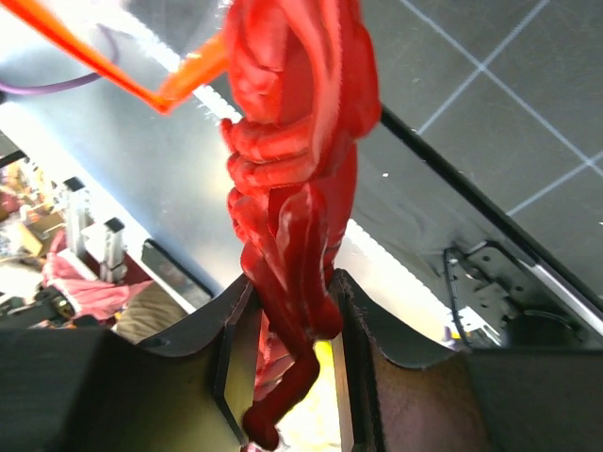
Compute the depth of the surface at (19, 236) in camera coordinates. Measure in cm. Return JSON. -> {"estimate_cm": 281.1}
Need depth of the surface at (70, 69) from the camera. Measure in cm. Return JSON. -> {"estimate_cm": 54.6}
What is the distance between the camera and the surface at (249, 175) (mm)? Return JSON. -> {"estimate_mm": 111}
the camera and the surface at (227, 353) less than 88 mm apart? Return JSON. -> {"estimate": true}
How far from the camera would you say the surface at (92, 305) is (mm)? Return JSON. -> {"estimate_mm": 891}
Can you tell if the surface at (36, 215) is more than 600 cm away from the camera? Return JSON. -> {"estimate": false}
